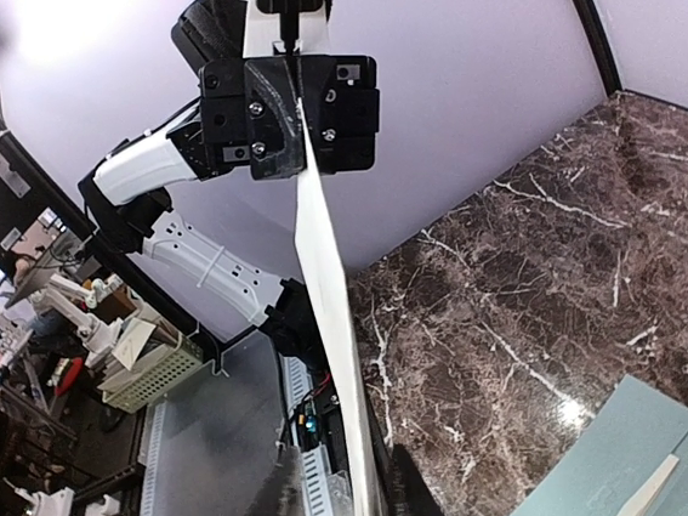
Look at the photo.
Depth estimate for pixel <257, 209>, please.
28.2 in
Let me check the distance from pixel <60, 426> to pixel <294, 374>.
125.7 in
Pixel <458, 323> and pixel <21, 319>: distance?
143.4 in
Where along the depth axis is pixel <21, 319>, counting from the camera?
108.2 in
